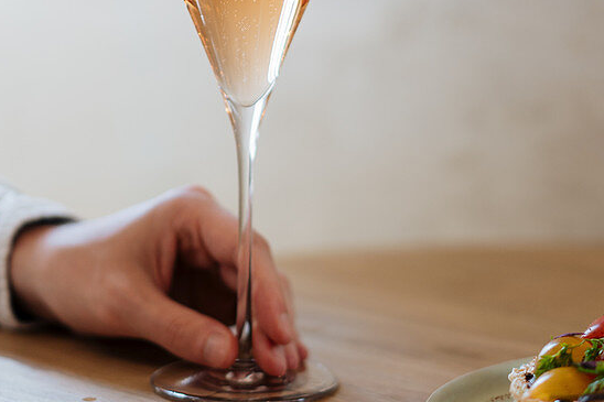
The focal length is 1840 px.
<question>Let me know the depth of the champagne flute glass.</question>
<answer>69.9 cm from the camera.</answer>
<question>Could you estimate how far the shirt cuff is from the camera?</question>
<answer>The camera is 83.4 cm from the shirt cuff.</answer>
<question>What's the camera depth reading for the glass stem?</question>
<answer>It's roughly 72.1 cm from the lens.</answer>
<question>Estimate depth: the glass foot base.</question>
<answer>Roughly 71.6 cm from the viewpoint.</answer>
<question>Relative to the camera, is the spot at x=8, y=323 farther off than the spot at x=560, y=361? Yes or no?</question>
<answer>Yes</answer>
